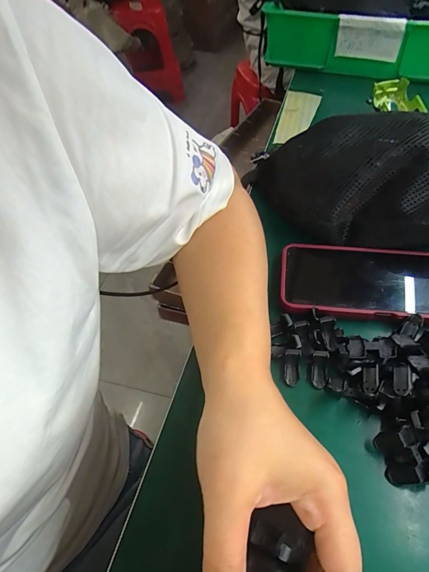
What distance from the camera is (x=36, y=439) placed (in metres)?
0.215

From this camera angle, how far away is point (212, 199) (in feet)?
0.911

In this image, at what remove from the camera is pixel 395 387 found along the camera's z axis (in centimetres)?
22.0

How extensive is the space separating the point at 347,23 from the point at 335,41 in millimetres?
36

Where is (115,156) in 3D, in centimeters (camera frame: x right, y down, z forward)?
(-5.7, -7.5, 21.1)

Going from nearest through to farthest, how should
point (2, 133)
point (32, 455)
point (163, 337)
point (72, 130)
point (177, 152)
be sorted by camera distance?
point (2, 133)
point (72, 130)
point (32, 455)
point (177, 152)
point (163, 337)

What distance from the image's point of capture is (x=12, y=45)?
16.3 centimetres

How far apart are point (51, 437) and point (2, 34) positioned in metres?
0.220

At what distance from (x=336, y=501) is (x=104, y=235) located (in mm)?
204

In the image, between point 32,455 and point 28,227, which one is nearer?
point 28,227

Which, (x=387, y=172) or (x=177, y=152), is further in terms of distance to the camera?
(x=387, y=172)

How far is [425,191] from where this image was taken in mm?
303

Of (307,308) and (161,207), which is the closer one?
(161,207)

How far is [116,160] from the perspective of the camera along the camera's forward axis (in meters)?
0.212

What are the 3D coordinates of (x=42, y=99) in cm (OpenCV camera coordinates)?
(-8.0, -8.7, 17.5)

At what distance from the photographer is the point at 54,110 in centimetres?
18.1

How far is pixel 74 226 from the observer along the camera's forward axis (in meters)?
0.205

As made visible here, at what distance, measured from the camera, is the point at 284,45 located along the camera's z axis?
23.08 inches

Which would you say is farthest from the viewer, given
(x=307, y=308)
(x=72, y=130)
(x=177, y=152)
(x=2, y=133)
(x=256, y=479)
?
(x=307, y=308)

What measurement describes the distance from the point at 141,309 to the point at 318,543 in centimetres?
113.5

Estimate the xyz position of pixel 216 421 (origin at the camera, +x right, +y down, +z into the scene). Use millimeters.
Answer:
(1, 70, 164)

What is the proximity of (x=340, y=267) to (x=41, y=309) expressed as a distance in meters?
0.292

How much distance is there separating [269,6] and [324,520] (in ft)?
2.358
